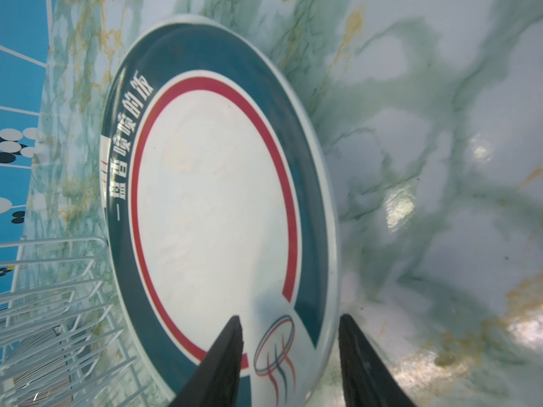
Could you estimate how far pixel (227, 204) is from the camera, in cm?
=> about 12.9 centimetres
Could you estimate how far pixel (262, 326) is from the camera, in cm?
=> about 10.8 centimetres
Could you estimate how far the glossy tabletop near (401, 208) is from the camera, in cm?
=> about 9.3 centimetres
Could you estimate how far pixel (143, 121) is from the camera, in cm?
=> about 15.2 centimetres
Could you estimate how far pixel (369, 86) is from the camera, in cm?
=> about 9.4 centimetres
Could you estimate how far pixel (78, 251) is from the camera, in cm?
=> about 33.0 centimetres
